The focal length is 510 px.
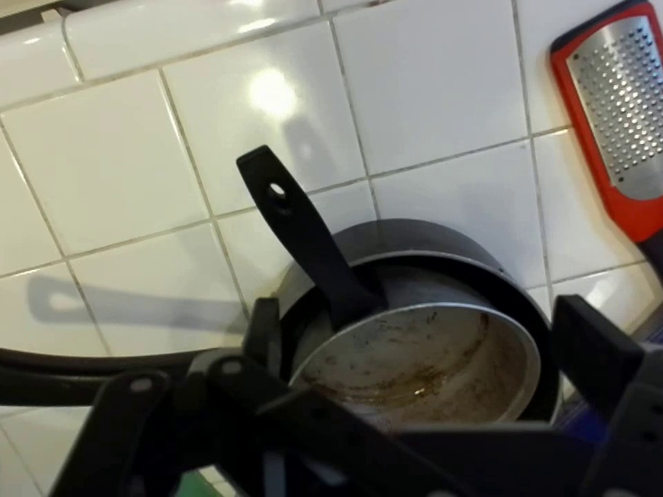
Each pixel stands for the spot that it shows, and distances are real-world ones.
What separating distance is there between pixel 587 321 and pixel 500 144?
228mm

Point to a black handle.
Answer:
[308,242]

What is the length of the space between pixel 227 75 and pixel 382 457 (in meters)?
0.290

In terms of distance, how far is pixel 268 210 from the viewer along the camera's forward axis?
0.727 feet

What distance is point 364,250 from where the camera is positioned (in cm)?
29.8

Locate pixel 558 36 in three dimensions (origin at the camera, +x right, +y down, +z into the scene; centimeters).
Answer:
(14.2, -13.3, 32.1)

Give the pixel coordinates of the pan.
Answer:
(417,369)

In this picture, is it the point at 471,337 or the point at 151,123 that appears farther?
the point at 471,337

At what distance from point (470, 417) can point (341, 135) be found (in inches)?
8.71

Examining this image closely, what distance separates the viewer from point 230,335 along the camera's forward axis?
38.6 centimetres

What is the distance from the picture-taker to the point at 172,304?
0.376 meters

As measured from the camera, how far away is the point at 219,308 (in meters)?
0.378

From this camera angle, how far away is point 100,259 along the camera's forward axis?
36.1 cm

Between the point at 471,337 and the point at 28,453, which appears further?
the point at 28,453

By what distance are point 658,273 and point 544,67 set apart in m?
0.174

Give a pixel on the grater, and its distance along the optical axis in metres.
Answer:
[635, 124], 0.332 metres

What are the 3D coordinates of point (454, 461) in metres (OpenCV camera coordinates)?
(0.021, 0.036, 0.086)

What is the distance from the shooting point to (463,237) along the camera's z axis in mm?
352

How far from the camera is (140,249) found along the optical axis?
360mm

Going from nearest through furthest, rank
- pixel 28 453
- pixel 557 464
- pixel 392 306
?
1. pixel 557 464
2. pixel 392 306
3. pixel 28 453
